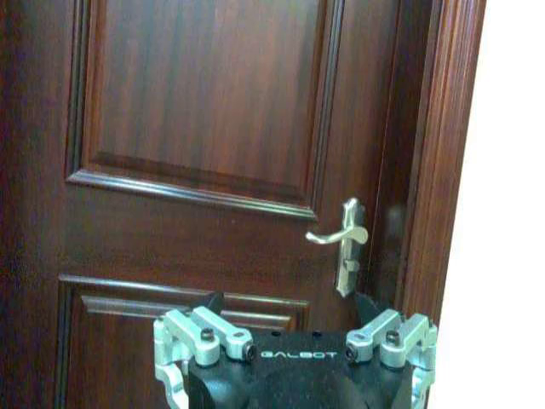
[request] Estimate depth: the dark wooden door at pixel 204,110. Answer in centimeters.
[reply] Maybe 48.3cm.
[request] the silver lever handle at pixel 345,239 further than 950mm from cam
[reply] No.
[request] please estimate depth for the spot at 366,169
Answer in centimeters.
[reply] Roughly 53.3cm.
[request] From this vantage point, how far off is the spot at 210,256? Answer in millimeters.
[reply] Somewhere near 499mm.
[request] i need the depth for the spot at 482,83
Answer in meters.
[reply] I'd say 0.459m.
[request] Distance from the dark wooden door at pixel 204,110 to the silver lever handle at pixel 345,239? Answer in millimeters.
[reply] It's about 306mm.
